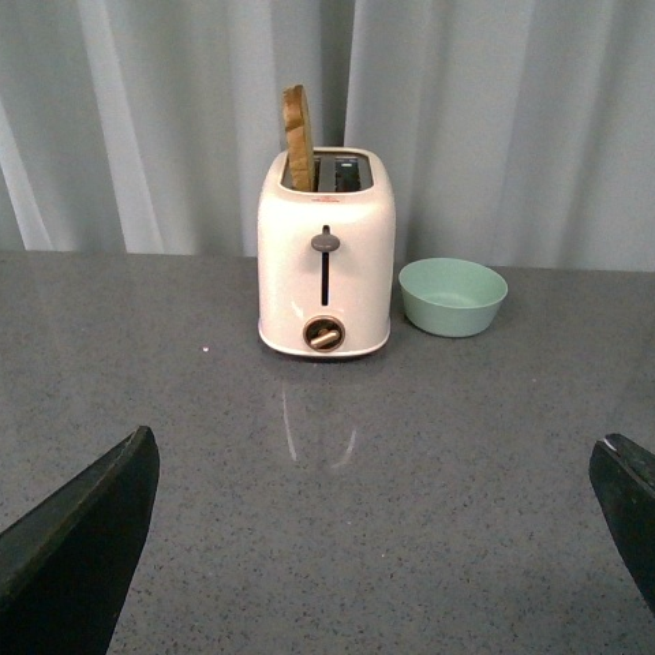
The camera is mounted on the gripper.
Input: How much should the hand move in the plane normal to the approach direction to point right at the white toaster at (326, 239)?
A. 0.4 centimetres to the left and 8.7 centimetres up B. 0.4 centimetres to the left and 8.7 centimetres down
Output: B
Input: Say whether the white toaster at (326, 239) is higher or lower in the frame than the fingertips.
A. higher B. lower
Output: A
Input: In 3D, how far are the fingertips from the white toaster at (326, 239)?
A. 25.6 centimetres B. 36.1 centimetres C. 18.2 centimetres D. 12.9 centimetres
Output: B
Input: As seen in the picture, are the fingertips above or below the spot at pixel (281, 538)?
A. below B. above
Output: B
